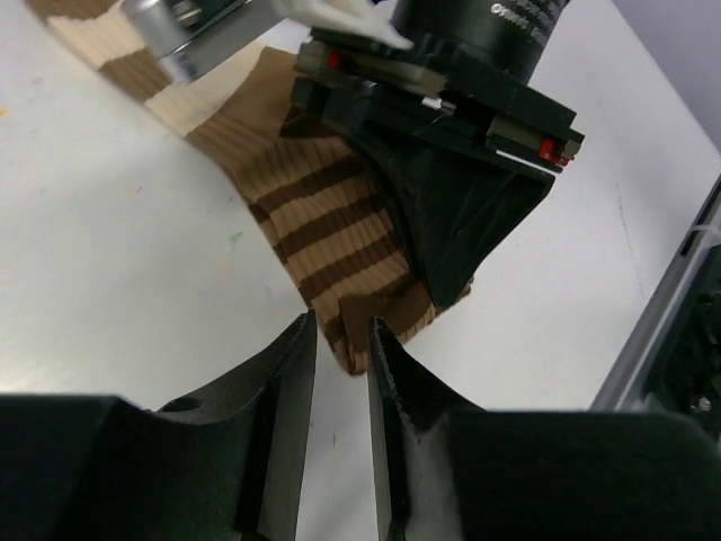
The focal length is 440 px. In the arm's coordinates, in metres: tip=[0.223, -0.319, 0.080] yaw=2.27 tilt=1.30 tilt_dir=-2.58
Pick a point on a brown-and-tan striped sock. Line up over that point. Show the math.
Brown-and-tan striped sock: at (309, 192)
Spot straight below the gripper: (280, 360)
Error right in the picture ≈ 0.006 m
Error up in the picture ≈ 0.089 m
Picture right, in the arm's axes = (cos(yaw), sin(yaw)) = (cos(2.27), sin(2.27)) = (-0.644, 0.765)
Picture up, in the arm's axes = (-sin(yaw), cos(yaw)) = (-0.765, -0.644)
Move = error right · picture right + error up · picture up = 0.006 · (-0.644, 0.765) + 0.089 · (-0.765, -0.644) = (-0.072, -0.053) m
Goal = tip + move = (0.223, -0.319) + (-0.072, -0.053) = (0.151, -0.372) m
Distance to move = √((-0.072)² + (-0.053)²) = 0.089 m
Lined up before the move (within 0.02 m)? 0.089 ≥ 0.02, so no
